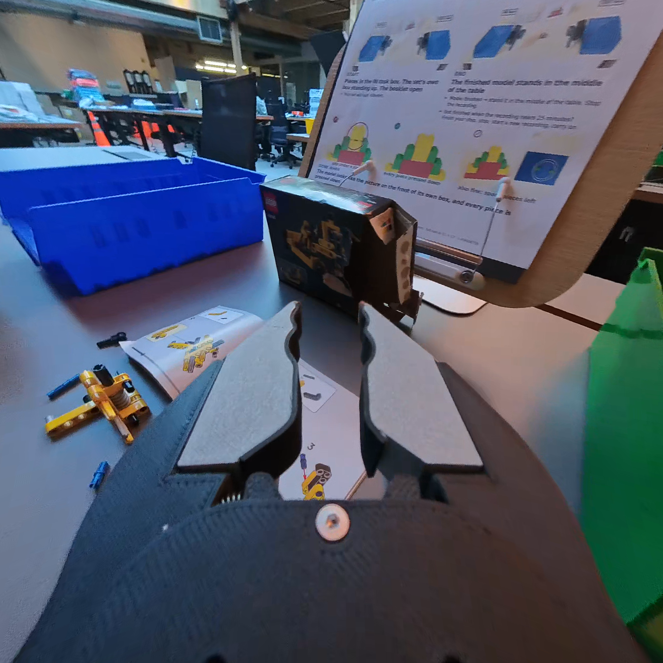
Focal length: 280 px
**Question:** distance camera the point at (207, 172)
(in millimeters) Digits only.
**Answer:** 522

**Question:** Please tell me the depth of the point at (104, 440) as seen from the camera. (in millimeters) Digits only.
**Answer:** 195

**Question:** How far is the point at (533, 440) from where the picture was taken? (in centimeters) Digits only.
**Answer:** 20.9

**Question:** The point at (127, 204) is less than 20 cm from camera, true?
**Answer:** no

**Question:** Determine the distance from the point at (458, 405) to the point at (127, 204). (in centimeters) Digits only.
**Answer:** 38.9

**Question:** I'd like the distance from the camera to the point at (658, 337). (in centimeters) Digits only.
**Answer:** 15.7

